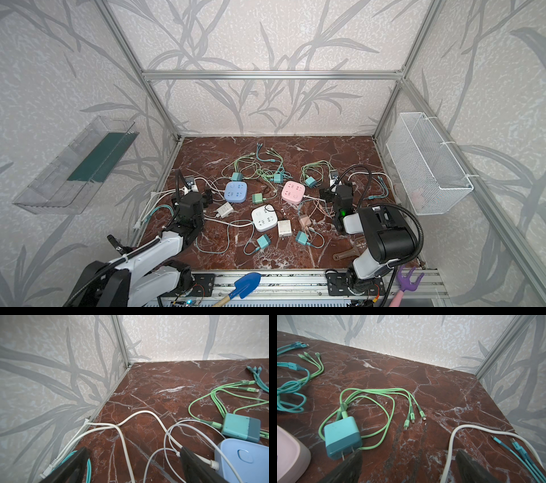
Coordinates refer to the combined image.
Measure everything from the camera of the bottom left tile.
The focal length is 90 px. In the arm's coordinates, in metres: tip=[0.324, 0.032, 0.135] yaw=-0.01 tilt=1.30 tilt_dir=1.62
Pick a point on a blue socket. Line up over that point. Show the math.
Blue socket: at (244, 460)
Going straight down, the gripper lands at: (148, 479)
Gap right in the picture ≈ 0.152 m
Gap up in the picture ≈ 0.010 m
Picture right, in the arm's axes = (cos(yaw), sin(yaw)) = (cos(-0.01), sin(-0.01)) = (1.000, -0.010)
Picture up, in the arm's axes = (-sin(yaw), cos(yaw)) = (0.010, 1.000)
Move = gap right * picture right + gap up * picture up = 0.152 * (1.000, -0.010) + 0.010 * (0.010, 1.000) = (0.152, 0.008) m
New position = tip + move = (0.324, 0.032) + (0.152, 0.008) = (0.476, 0.040) m
Length of the move = sqrt(0.152^2 + 0.008^2) = 0.152 m
Lined up before moving (within 0.02 m)? 0.152 >= 0.02, so no
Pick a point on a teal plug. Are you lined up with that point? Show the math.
Teal plug: at (241, 430)
Going straight down, the gripper lands at: (148, 479)
Gap right in the picture ≈ 0.183 m
Gap up in the picture ≈ 0.055 m
Picture right, in the arm's axes = (cos(yaw), sin(yaw)) = (cos(-0.01), sin(-0.01)) = (1.000, -0.010)
Picture up, in the arm's axes = (-sin(yaw), cos(yaw)) = (0.010, 1.000)
Move = gap right * picture right + gap up * picture up = 0.183 * (1.000, -0.010) + 0.055 * (0.010, 1.000) = (0.184, 0.053) m
New position = tip + move = (0.324, 0.032) + (0.184, 0.053) = (0.508, 0.085) m
Length of the move = sqrt(0.184^2 + 0.053^2) = 0.191 m
Lined up (within 0.02 m)? 0.191 >= 0.02, so no
